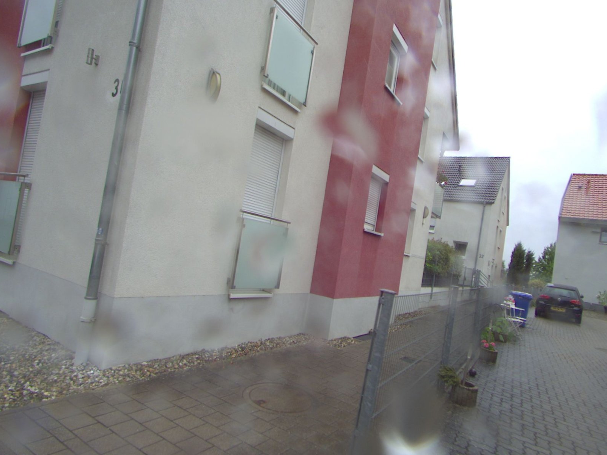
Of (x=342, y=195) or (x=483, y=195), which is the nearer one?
(x=342, y=195)

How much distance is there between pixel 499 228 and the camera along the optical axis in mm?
27078

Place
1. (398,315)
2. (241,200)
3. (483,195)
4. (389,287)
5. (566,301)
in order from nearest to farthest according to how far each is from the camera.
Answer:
(241,200) < (389,287) < (398,315) < (566,301) < (483,195)

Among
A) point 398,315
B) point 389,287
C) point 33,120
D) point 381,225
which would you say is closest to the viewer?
point 33,120

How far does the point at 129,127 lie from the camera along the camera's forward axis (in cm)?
410

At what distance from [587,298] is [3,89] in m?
29.6

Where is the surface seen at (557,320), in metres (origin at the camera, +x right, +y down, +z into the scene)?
(11.00, 3.85, 15.40)

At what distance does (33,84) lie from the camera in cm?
566

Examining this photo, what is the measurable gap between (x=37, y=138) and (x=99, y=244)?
8.96 feet

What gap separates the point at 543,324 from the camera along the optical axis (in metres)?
13.5

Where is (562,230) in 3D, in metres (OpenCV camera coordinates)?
(17.81, 0.18, 24.65)

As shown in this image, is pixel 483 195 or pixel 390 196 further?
pixel 483 195

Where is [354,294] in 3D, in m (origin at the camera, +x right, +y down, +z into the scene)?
(1.00, 1.24, 7.16)

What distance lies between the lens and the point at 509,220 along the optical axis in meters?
30.9

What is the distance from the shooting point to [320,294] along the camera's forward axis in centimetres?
671

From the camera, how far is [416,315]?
11.4m

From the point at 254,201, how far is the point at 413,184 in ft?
16.6

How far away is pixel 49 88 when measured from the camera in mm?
5279

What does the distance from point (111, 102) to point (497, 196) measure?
24.1 metres

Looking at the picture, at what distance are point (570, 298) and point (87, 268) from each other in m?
17.4

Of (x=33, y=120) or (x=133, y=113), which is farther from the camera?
(x=33, y=120)

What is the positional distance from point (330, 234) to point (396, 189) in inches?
97.9

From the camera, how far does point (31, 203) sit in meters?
5.21
